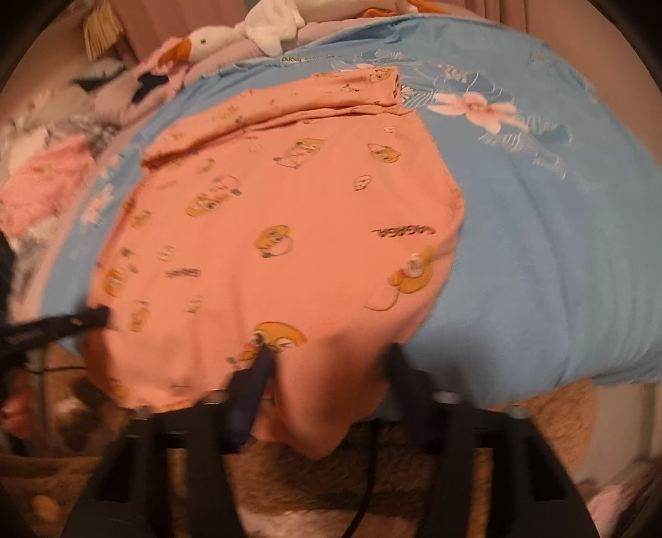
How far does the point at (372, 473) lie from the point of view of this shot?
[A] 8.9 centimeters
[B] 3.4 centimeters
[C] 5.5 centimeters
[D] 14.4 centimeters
A
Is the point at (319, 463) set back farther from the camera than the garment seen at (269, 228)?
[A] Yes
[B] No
B
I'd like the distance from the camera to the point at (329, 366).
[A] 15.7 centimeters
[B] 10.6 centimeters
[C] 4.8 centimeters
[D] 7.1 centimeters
B
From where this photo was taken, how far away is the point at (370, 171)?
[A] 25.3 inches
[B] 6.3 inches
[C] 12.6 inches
B
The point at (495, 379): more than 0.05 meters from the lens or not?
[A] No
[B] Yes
B
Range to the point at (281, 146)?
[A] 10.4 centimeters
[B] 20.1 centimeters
B
